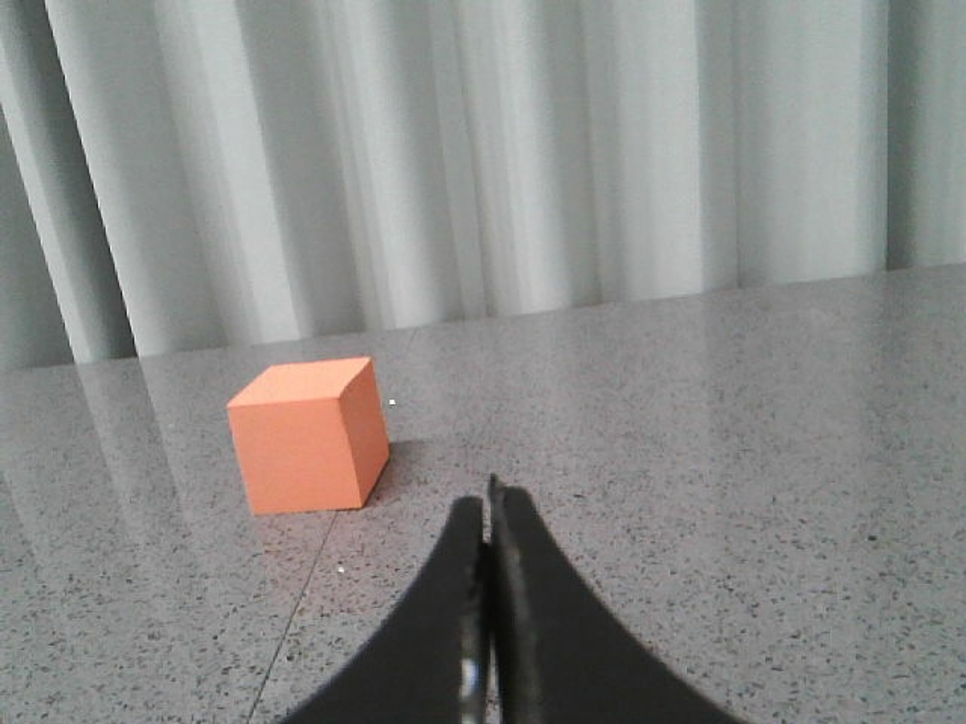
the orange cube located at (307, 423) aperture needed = 3.3 in.
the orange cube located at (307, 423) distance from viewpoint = 14.7 in.
